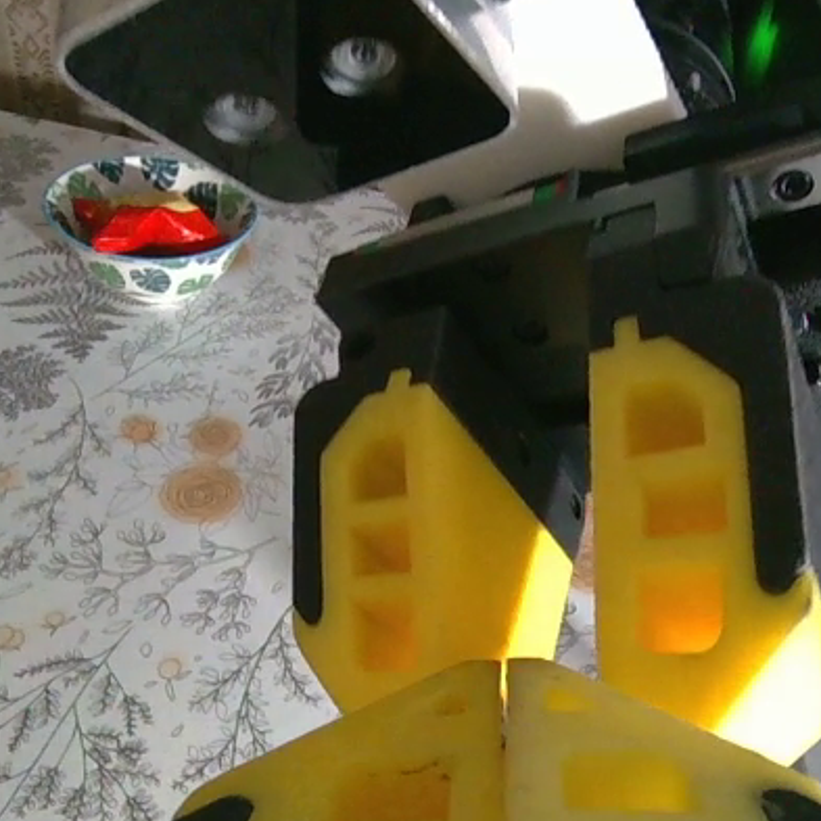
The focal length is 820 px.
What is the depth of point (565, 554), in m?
0.151
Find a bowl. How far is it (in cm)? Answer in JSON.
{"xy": [161, 280], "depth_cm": 47.4}
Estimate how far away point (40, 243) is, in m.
0.528
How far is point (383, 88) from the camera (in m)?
0.085
